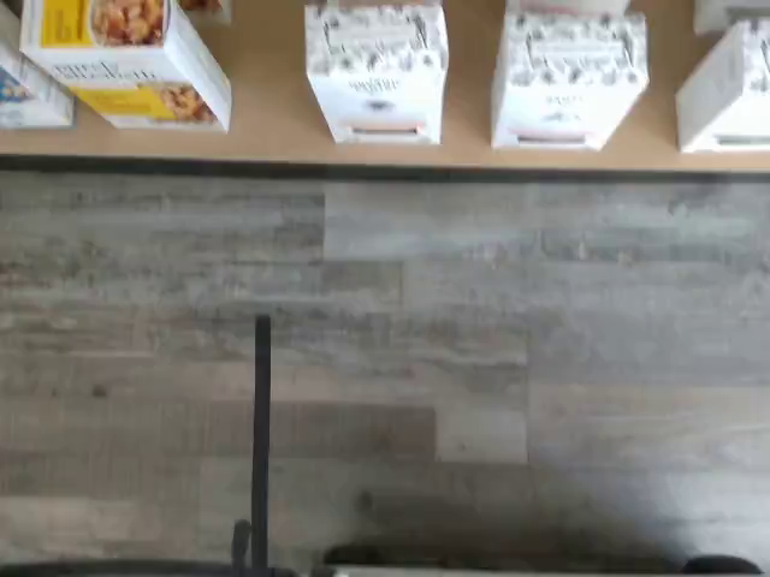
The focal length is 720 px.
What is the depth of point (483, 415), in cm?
84.8
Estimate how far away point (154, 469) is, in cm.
86.6
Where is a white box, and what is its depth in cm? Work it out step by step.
Position in the image: (378, 59)
Endpoints: (307, 73), (445, 73)
Apparent size = 445 - 307 = 138 px
Physical size ≈ 12.2 cm
Depth = focal length * physical size / apparent size = 720 * 12.2 / 138 = 63.7 cm
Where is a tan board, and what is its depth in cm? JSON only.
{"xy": [279, 126], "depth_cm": 82.8}
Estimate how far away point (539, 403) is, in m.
0.845
